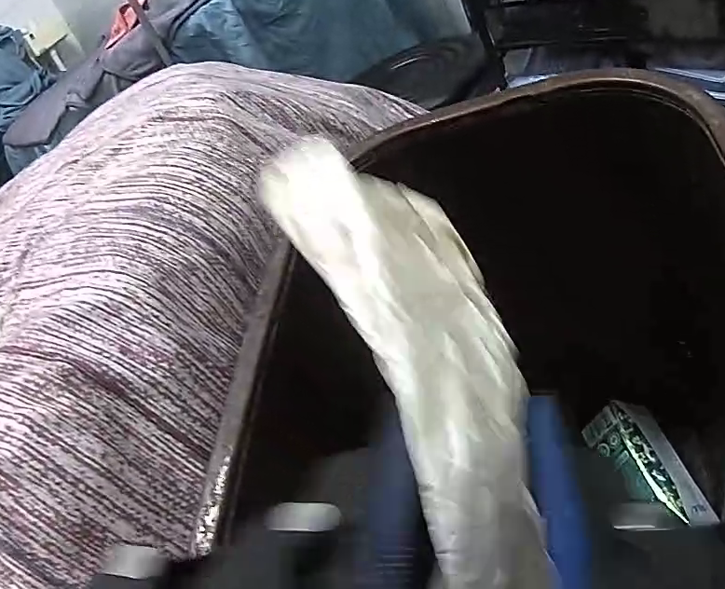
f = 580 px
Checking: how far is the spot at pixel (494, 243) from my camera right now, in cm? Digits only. 32.6
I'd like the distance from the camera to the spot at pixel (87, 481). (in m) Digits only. 0.179
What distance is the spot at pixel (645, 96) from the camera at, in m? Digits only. 0.229
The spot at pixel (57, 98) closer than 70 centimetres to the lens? Nope
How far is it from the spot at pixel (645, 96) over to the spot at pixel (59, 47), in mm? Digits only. 3118
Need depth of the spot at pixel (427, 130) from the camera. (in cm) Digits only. 28.7
